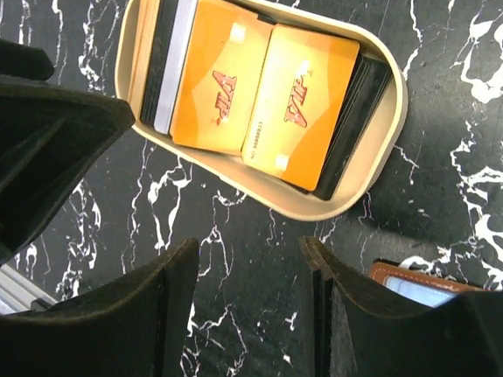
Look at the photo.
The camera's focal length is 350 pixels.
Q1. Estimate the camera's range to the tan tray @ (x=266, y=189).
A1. About 21.2 centimetres

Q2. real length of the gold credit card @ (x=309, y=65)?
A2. About 8.5 centimetres

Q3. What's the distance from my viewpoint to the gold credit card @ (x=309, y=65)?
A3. About 19.5 centimetres

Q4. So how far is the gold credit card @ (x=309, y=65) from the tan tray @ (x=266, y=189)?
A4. About 7.6 centimetres

